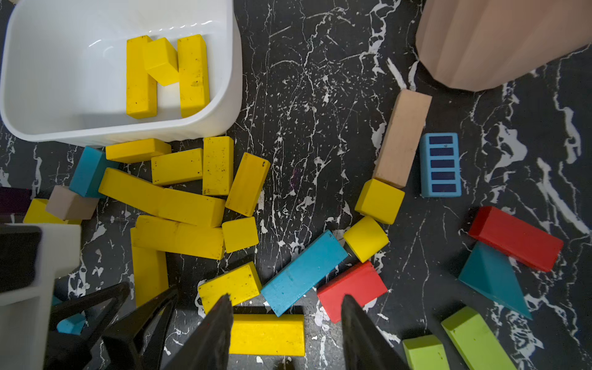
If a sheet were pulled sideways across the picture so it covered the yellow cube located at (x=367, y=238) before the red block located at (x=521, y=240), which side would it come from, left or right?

Left

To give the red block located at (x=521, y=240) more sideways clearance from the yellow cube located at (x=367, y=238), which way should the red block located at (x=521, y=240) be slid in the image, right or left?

Right

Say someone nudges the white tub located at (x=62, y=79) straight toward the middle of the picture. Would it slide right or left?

Right

